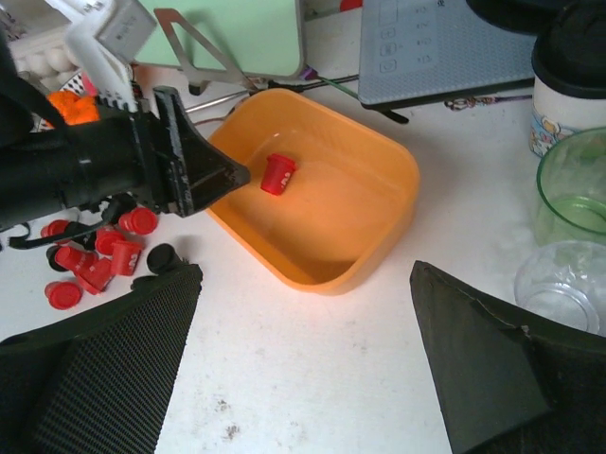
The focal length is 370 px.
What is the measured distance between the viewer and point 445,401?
11.4 cm

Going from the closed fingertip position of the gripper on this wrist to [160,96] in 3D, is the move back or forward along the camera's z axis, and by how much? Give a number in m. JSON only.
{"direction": "forward", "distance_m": 0.117}

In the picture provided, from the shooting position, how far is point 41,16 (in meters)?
0.673

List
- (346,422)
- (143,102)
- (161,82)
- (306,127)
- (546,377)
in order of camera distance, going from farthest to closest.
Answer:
(161,82)
(306,127)
(346,422)
(143,102)
(546,377)

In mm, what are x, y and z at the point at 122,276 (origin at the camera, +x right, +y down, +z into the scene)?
(-237, 61, 479)

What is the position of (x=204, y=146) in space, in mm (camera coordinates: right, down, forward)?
(-83, -69, 307)

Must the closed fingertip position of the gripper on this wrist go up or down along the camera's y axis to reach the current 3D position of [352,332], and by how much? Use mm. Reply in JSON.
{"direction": "down", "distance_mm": 79}

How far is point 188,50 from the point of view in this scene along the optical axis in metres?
0.514

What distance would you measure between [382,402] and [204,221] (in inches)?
11.52

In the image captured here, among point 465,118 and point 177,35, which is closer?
point 465,118

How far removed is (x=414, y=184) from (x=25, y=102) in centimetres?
27.8

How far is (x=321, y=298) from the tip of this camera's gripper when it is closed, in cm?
23.0

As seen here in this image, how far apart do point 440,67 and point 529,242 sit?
0.195 metres

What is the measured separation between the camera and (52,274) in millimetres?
531

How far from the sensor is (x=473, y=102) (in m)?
0.403

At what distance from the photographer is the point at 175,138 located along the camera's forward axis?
0.917 ft

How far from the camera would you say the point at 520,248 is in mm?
328

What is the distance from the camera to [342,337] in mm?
350

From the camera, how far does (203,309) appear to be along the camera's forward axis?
16.36 inches

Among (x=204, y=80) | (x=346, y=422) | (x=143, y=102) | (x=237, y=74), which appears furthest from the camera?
(x=204, y=80)

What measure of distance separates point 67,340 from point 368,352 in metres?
0.296

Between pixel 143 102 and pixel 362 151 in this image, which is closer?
pixel 143 102

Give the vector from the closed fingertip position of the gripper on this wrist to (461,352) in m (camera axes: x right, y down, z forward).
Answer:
(0.049, 0.016, -0.047)

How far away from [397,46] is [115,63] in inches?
11.70

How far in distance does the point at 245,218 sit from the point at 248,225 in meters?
0.012

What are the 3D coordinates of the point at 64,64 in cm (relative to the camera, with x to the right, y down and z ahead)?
(-43.1, -29.5, 65.7)

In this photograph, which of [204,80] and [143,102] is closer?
[143,102]
